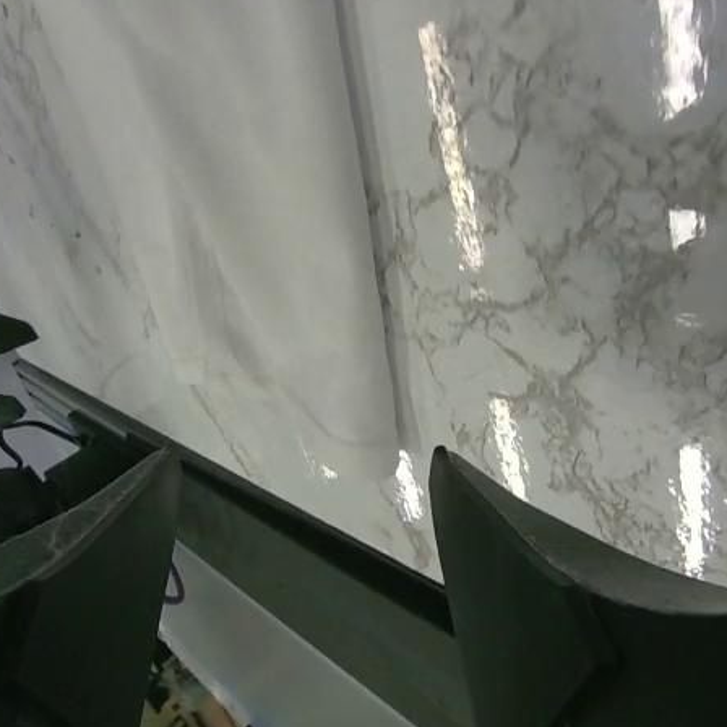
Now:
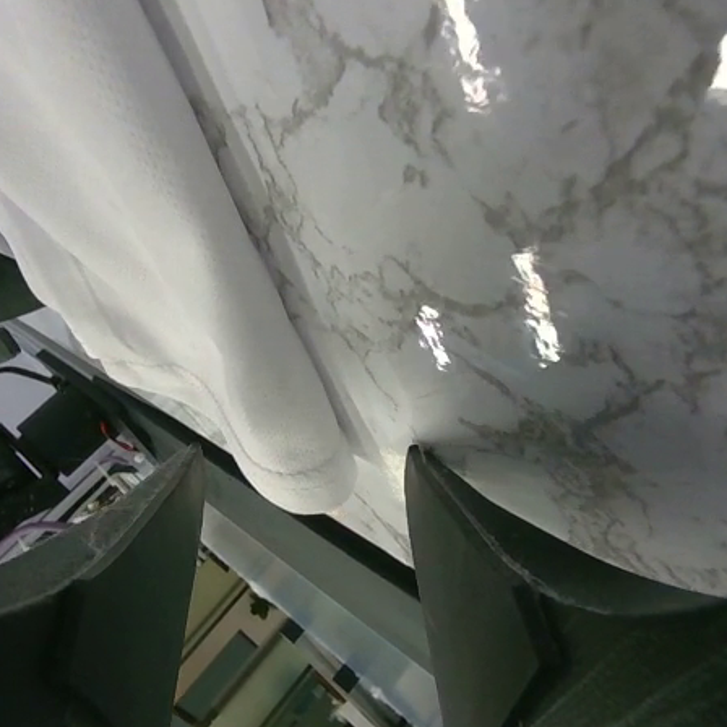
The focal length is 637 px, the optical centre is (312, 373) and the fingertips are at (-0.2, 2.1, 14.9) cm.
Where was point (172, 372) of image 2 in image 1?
[263, 386]
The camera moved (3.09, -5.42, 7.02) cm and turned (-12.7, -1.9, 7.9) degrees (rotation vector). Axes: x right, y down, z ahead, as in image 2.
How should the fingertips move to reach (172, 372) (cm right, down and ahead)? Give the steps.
Same point in image 1: (263, 386)
Lens distortion: small
Corrected for the turn = (263, 386) rotated by (12.7, 1.9, -7.9) degrees = (276, 249)
Shift in y = 249 - 372 = -123 px
Pixels from centre = 249 - 373 = -124 px
Depth = (focal length * move down - pixels from centre * move ahead) / shift = (637 * (-5.42) - (-124) * 7.02) / (-123) = (-3452.54 - (-870.48)) / (-123) = -2582.06 / (-123) = 21.0 cm
Right of the camera = (x - centre x) * depth / focal length = (172 - 312) * 21.0 / 637 = -4.6 cm
Down from the camera = (y - centre y) * depth / focal length = (372 - 373) * 21.0 / 637 = 0.0 cm
From the fingertips = (right, down, depth) - fingertips = (-4.6, 0.0, 21.0) - (-0.2, 2.1, 14.9) = (-4.4, -2.1, 6.1) cm
Between the fingers? no
